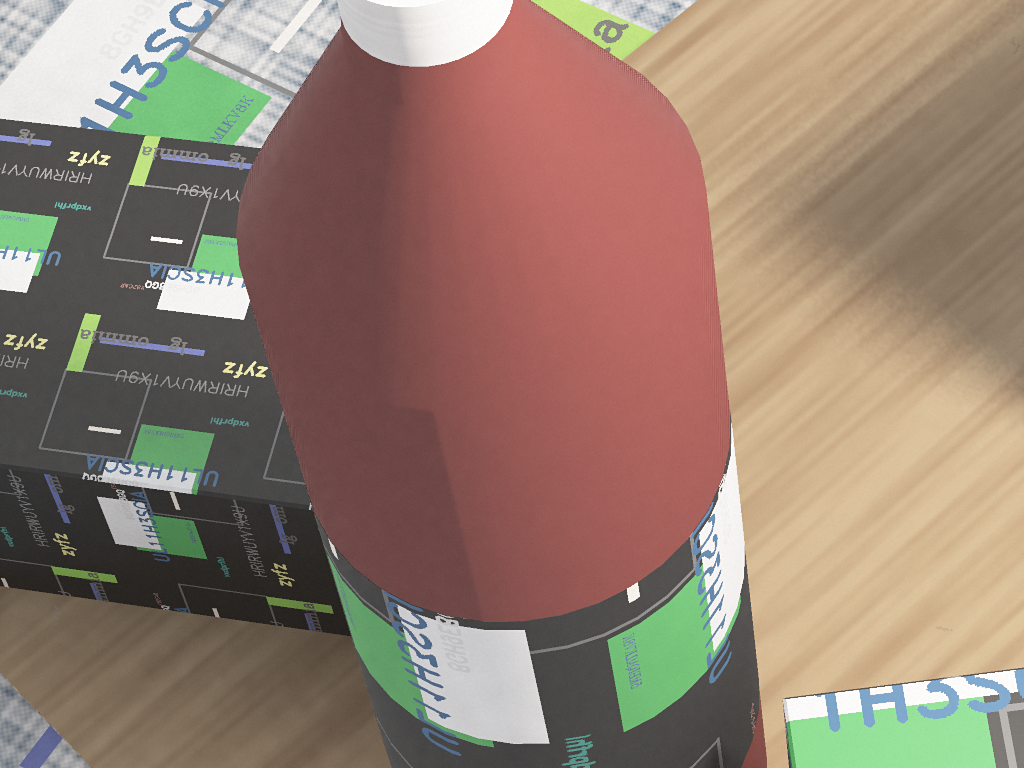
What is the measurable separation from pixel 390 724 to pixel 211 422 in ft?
0.346

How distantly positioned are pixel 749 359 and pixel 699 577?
198 millimetres

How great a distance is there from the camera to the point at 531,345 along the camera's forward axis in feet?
2.046

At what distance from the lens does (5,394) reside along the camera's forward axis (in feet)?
2.786

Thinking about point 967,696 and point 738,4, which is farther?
point 738,4

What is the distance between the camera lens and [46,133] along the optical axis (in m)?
0.892

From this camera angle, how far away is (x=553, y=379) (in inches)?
24.71

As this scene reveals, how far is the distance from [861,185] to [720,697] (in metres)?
0.214

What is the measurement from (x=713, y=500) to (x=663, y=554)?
18 millimetres

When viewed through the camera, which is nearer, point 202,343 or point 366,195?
point 366,195

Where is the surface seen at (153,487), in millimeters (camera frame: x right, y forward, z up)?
(-85, 831, -24)

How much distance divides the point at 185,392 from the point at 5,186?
0.082m

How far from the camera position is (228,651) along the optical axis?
87.6 centimetres

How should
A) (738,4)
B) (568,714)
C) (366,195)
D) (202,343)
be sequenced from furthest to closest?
1. (738,4)
2. (202,343)
3. (568,714)
4. (366,195)

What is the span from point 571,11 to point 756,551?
7.23 inches

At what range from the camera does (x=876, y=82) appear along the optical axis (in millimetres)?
950

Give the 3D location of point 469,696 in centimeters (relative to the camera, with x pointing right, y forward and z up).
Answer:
(-0.9, 72.3, -6.4)

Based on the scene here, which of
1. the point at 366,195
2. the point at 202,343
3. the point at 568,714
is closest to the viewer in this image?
the point at 366,195

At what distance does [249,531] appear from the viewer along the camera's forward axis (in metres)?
0.838

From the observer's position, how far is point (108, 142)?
88.8 cm

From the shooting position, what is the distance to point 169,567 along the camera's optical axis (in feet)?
2.832

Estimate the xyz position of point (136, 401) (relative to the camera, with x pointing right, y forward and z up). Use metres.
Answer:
(-0.090, 0.844, -0.004)
